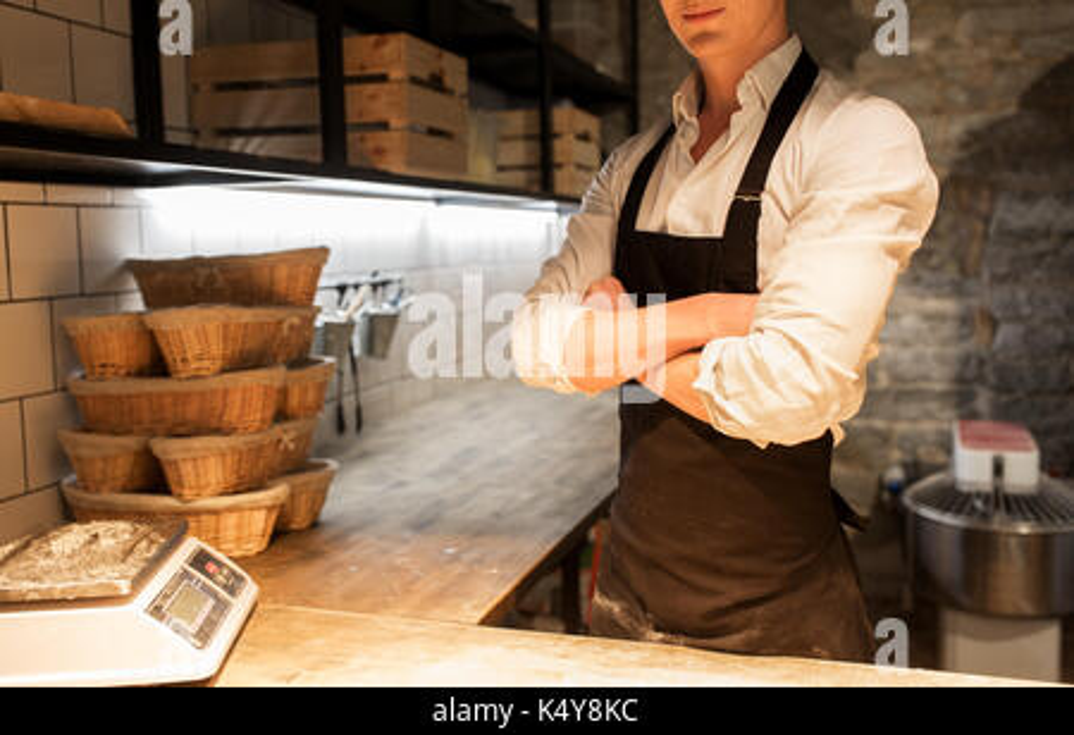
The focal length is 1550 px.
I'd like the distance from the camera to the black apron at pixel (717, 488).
Approximately 1.88 metres.

